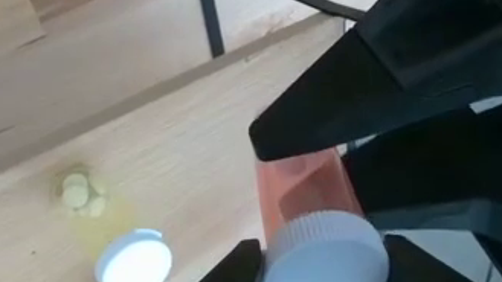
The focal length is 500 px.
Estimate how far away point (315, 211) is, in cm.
10.7
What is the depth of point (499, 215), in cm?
13.8
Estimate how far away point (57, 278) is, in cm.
22.7
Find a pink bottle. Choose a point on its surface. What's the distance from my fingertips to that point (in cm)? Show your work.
Where the fingertips would meet: at (312, 259), depth ≈ 10.9 cm
Pink bottle: at (325, 278), depth ≈ 9.8 cm
Ahead = object depth - fingertip depth = 9.8 - 10.9 = -1.1 cm
Right of the fingertips ≈ 0.2 cm
Down from the fingertips ≈ 0.2 cm
Straight-line distance = √(ahead² + right² + down²) = √((-1.1)² + 0.2² + 0.2²) = 1.1 cm
